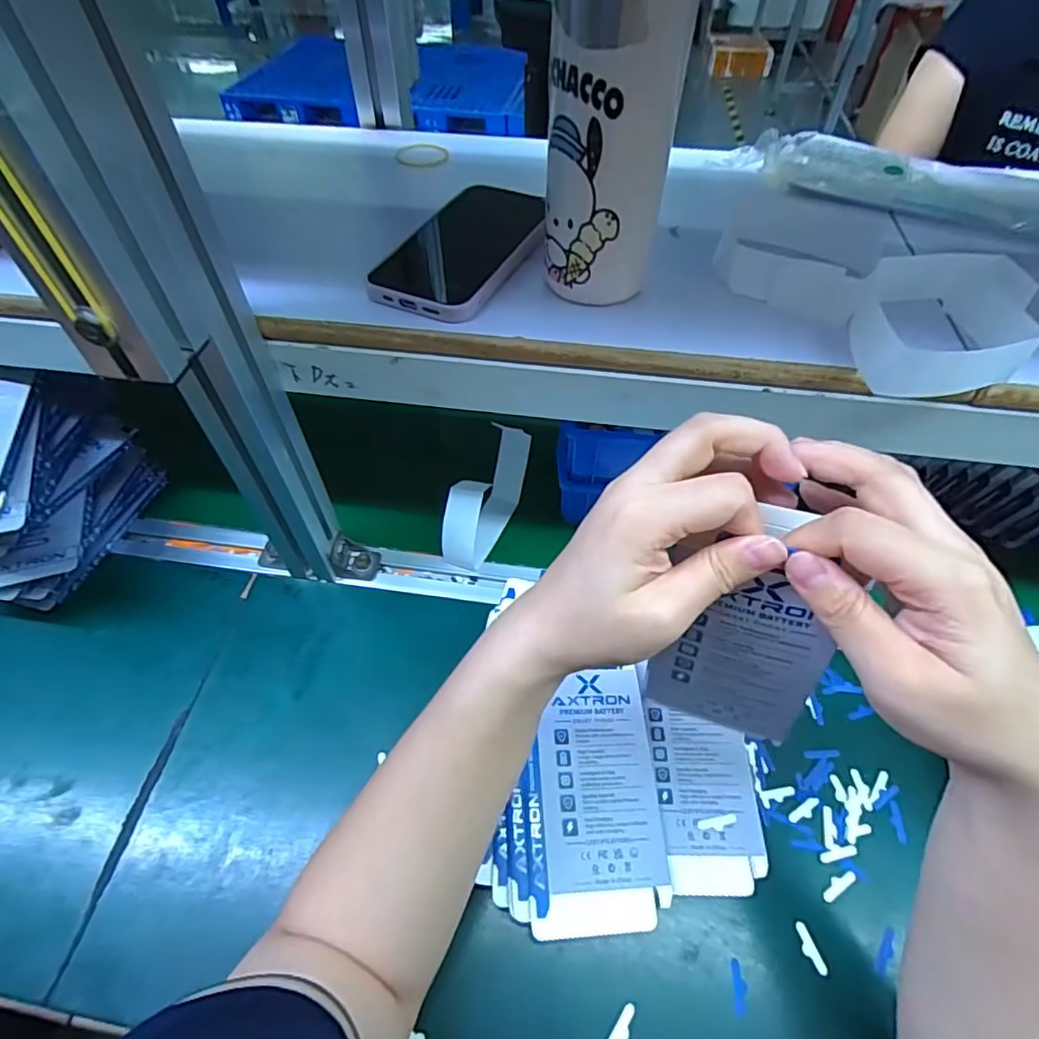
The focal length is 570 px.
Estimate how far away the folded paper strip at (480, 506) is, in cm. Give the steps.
Edge pixels: (522, 429), (447, 562)
Physical span ≈ 14.0 cm
Span in pixels = √((522 - 447)² + (562 - 429)²) = 153 px
Depth = focal length × physical span / span in pixels = 570 × 14.0 / 153 = 52.2 cm
